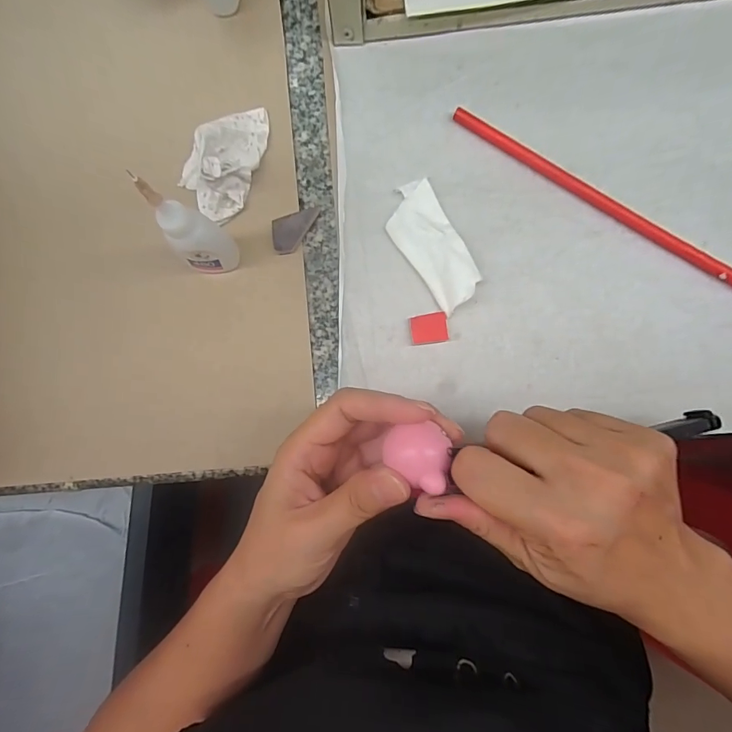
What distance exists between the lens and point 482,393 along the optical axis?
10.08 inches

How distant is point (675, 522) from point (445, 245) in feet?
0.590

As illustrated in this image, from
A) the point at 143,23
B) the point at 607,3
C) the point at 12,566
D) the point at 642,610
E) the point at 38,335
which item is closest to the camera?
the point at 642,610

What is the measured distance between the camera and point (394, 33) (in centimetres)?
28.1

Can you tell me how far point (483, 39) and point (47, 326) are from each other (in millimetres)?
377

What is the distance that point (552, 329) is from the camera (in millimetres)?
262

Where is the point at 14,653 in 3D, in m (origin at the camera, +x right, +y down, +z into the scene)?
(-0.450, 0.368, 0.493)

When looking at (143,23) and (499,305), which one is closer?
(499,305)

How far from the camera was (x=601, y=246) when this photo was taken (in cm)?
26.7

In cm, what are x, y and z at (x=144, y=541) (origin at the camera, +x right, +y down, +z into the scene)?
(-21.2, 16.8, 38.0)

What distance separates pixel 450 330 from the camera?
264mm

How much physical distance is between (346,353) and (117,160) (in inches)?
11.21

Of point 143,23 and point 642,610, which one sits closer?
point 642,610

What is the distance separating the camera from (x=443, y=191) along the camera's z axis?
273 millimetres

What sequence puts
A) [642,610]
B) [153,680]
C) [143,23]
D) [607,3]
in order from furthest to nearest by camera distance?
[143,23] → [607,3] → [153,680] → [642,610]

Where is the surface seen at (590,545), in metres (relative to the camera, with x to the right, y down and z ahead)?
(0.078, 0.063, 0.148)

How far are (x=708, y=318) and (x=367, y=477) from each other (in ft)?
0.762

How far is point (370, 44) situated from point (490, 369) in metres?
0.230

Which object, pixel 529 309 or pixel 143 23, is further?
pixel 143 23

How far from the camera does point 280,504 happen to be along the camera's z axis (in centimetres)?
18.4

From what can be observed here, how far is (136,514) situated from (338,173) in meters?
0.349

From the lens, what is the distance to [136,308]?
1.293ft

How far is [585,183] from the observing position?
0.269 metres
